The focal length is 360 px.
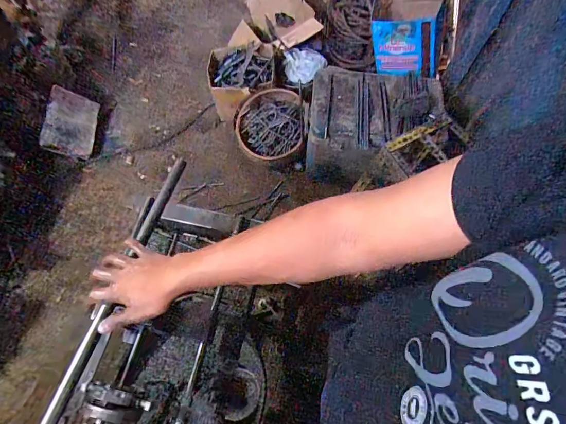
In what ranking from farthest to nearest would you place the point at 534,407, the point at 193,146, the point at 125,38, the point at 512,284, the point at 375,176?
the point at 125,38 → the point at 193,146 → the point at 375,176 → the point at 512,284 → the point at 534,407

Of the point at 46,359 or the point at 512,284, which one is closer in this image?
the point at 512,284

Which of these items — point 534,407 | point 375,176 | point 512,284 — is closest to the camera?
point 534,407

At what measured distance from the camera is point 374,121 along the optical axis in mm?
1275

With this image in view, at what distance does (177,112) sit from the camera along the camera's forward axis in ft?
5.77

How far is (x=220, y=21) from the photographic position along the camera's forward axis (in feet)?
6.73

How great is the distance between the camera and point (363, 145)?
1.27 m

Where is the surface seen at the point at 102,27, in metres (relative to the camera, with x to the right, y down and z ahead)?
(-1.030, -1.051, 2.062)

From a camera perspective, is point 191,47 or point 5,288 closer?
point 5,288

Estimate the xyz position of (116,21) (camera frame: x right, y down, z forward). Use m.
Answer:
(-0.937, -1.073, 2.039)

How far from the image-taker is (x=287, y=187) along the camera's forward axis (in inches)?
62.10

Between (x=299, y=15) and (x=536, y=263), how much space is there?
200.8cm

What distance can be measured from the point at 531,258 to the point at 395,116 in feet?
3.88

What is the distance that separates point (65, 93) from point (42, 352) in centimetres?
109.0

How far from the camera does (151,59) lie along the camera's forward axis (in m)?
1.91

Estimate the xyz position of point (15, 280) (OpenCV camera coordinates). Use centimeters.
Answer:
(-101.2, 25.8, 136.8)

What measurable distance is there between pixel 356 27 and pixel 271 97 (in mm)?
617

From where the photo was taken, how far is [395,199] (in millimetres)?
333

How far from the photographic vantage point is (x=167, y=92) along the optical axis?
1.81 meters

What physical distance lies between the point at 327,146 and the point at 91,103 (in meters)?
1.15

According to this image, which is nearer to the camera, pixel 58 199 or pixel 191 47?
pixel 58 199

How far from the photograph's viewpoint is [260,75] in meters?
1.53

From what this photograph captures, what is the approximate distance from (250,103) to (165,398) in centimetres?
120.4
